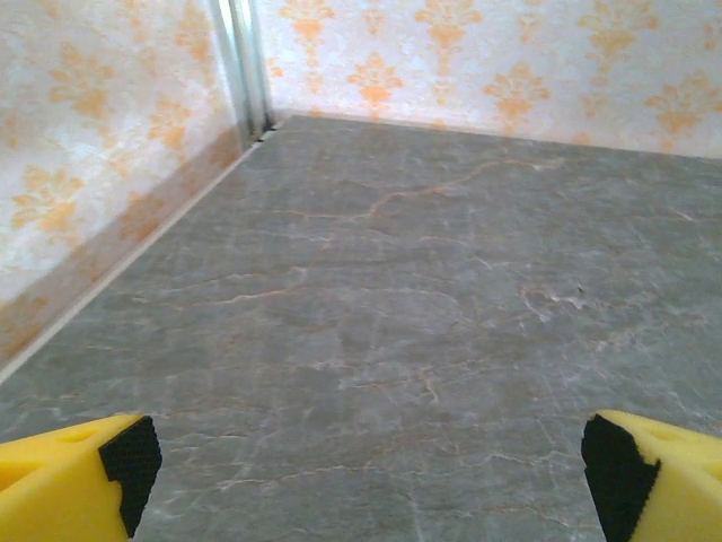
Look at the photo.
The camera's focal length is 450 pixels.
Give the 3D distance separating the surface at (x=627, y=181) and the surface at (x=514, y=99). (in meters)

0.131 m

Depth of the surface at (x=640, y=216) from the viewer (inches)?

12.9 in

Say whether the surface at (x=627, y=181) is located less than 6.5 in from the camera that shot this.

no

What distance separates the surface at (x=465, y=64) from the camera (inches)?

16.7 in

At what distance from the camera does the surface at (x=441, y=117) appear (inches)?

18.2 in

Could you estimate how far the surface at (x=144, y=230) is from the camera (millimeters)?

418 mm

